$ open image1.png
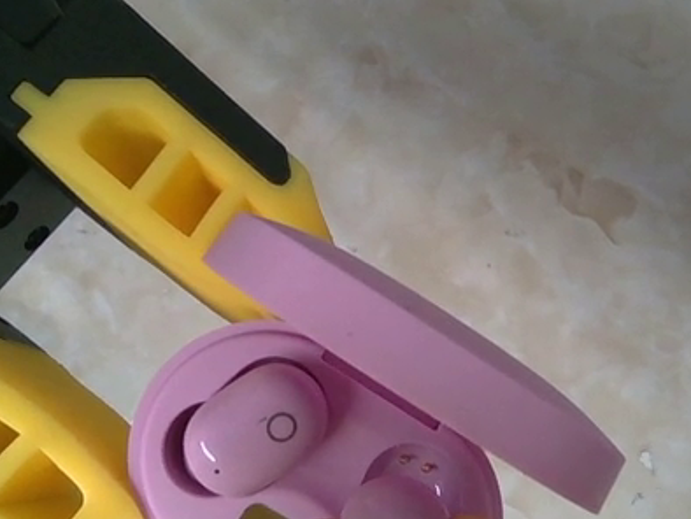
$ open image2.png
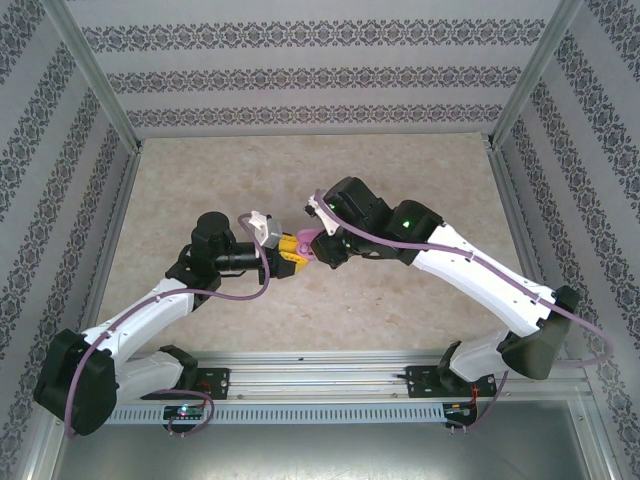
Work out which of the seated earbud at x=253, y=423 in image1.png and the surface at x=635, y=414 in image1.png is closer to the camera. seated earbud at x=253, y=423 in image1.png
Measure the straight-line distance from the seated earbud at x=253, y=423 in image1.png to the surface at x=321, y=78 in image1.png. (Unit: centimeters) 32.7
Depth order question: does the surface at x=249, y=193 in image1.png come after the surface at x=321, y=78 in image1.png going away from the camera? No.
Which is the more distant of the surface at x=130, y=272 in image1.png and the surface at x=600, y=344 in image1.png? surface at x=130, y=272 in image1.png
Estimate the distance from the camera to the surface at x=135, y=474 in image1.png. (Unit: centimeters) 10.2
